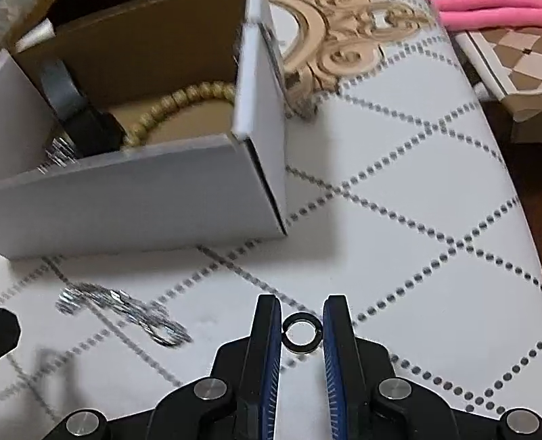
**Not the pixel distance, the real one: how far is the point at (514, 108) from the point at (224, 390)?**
about 55.3 centimeters

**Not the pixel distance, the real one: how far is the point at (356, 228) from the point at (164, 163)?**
about 8.9 centimeters

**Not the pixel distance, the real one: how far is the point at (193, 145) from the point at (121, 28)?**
about 13.4 centimeters

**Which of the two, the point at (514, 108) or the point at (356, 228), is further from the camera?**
the point at (514, 108)

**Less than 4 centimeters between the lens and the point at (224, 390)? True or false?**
false

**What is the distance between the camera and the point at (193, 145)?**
about 13.3 centimeters

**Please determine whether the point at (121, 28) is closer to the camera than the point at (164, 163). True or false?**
false

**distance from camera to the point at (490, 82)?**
about 51.0 centimeters

